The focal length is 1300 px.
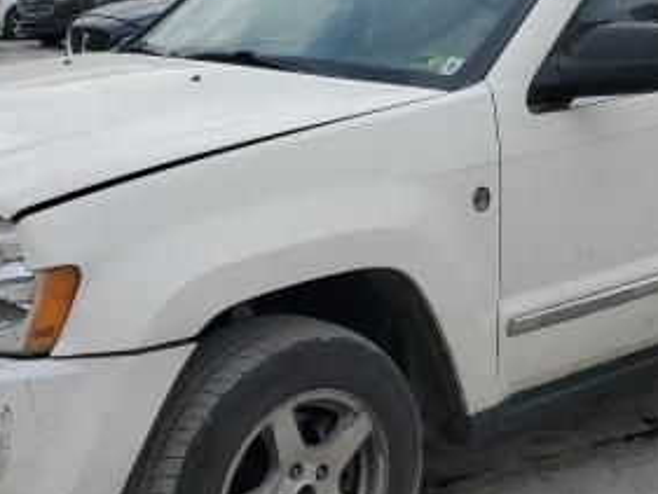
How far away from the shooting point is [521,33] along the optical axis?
10.9 ft

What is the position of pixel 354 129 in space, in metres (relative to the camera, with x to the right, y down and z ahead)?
(0.06, -0.26, 2.95)

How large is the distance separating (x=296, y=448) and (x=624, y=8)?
5.20ft

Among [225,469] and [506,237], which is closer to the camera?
[225,469]

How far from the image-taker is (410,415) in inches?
121

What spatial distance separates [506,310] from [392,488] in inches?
21.4

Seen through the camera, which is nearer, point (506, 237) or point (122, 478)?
point (122, 478)

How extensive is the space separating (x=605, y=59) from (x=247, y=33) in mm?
1166

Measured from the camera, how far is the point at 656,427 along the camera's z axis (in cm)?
441

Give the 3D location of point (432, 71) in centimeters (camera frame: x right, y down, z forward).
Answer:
(26, -44, 331)

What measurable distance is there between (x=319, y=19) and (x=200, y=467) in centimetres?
156

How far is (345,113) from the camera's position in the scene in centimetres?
301

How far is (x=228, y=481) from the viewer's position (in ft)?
9.02

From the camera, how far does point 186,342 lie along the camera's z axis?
2636 mm

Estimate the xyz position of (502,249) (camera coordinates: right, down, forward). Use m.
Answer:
(0.43, 0.01, 3.23)

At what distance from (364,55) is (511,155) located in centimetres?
54

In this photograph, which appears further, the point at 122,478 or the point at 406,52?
the point at 406,52

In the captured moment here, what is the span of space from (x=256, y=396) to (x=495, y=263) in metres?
0.80

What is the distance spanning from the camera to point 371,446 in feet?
10.1

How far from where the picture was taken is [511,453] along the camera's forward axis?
4.20 metres

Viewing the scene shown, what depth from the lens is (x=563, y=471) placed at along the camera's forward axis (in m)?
4.04
